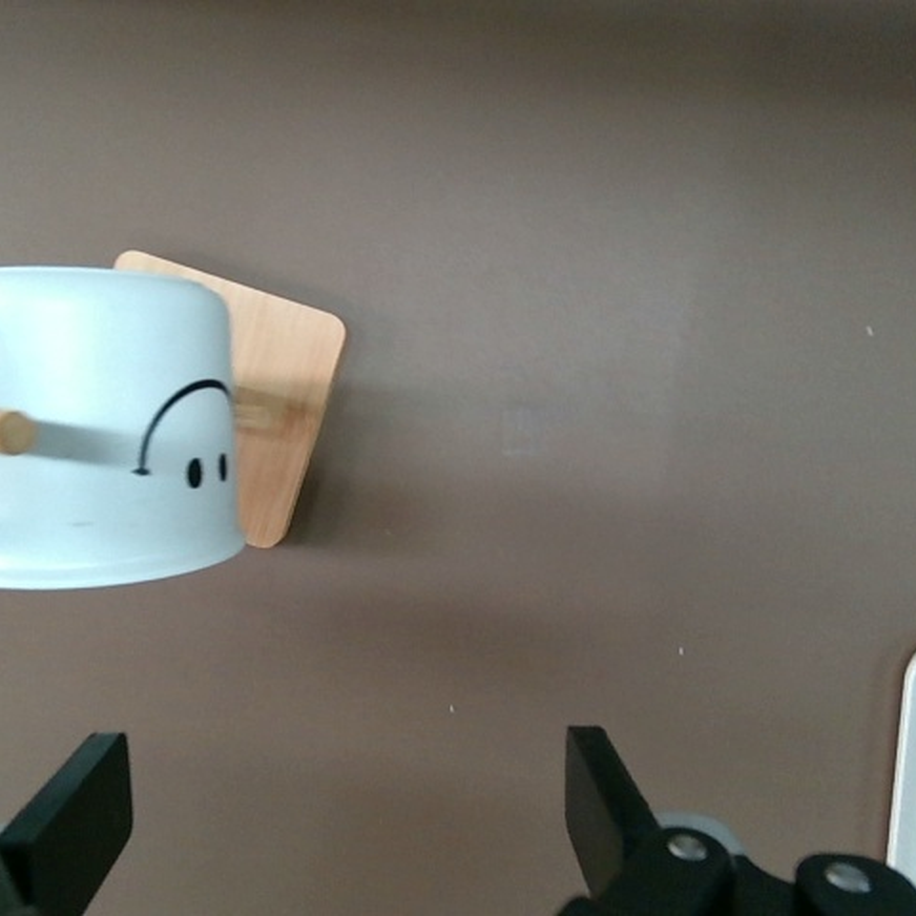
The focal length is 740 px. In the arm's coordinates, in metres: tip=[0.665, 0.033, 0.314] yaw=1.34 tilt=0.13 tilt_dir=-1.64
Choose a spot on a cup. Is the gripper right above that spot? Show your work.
Cup: at (86, 449)
Where the gripper would land: (446, 507)
Offset right in the picture ≈ -0.080 m
Offset up in the picture ≈ 0.063 m
Picture right, in the arm's axes = (cos(yaw), sin(yaw)) = (cos(1.34), sin(1.34)) = (0.229, 0.973)
Picture up, in the arm's axes = (-sin(yaw), cos(yaw)) = (-0.973, 0.229)
Move = offset right × picture right + offset up × picture up = -0.080 × (0.229, 0.973) + 0.063 × (-0.973, 0.229) = (-0.080, -0.063) m
New position = tip + move = (0.665, 0.033) + (-0.080, -0.063) = (0.585, -0.030) m
Length of the move = √((-0.080)² + (-0.063)²) = 0.102 m
Lined up (within 0.02 m)? 0.102 ≥ 0.02, so no
